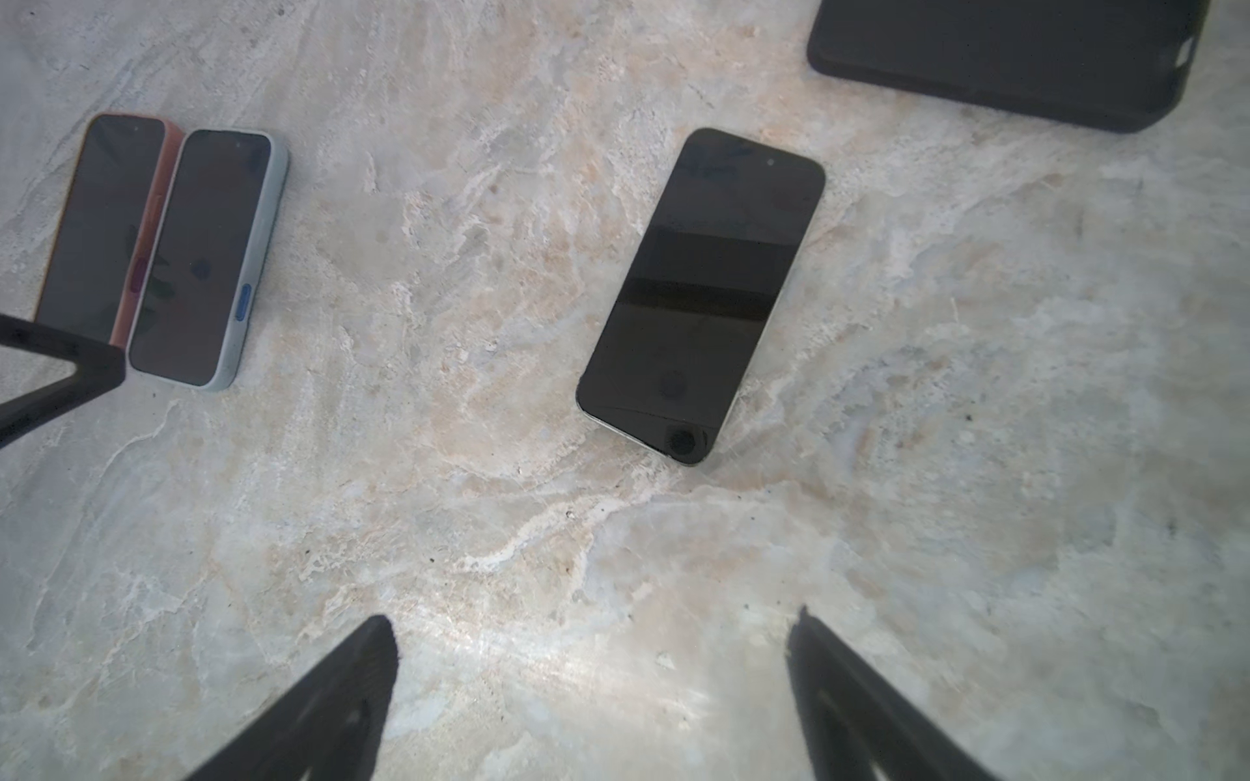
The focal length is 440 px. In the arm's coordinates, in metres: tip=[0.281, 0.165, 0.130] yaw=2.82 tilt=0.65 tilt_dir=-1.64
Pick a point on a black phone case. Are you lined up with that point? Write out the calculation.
Black phone case: at (1069, 60)
Where the gripper would land if lowered straight down: (633, 545)
Error right in the picture ≈ 0.197 m
Error up in the picture ≈ 0.200 m
Picture right, in the arm's axes = (cos(yaw), sin(yaw)) = (cos(2.82), sin(2.82)) = (-0.949, 0.316)
Picture up, in the arm's axes = (-sin(yaw), cos(yaw)) = (-0.316, -0.949)
Move = error right × picture right + error up × picture up = 0.197 × (-0.949, 0.316) + 0.200 × (-0.316, -0.949) = (-0.250, -0.128) m
New position = tip + move = (0.281, 0.165) + (-0.250, -0.128) = (0.031, 0.037) m
Distance to move = √((-0.250)² + (-0.128)²) = 0.281 m
Lined up (within 0.02 m)? 0.281 ≥ 0.02, so no
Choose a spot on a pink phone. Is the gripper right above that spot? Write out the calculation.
Pink phone: at (119, 188)
Where the gripper would land if lowered straight down: (633, 545)
Error right in the picture ≈ -0.327 m
Error up in the picture ≈ 0.202 m
Picture right, in the arm's axes = (cos(yaw), sin(yaw)) = (cos(2.82), sin(2.82)) = (-0.949, 0.316)
Picture up, in the arm's axes = (-sin(yaw), cos(yaw)) = (-0.316, -0.949)
Move = error right × picture right + error up × picture up = -0.327 × (-0.949, 0.316) + 0.202 × (-0.316, -0.949) = (0.246, -0.295) m
New position = tip + move = (0.281, 0.165) + (0.246, -0.295) = (0.527, -0.130) m
Distance to move = √(0.246² + (-0.295)²) = 0.384 m
Lined up (within 0.02 m)? 0.384 ≥ 0.02, so no
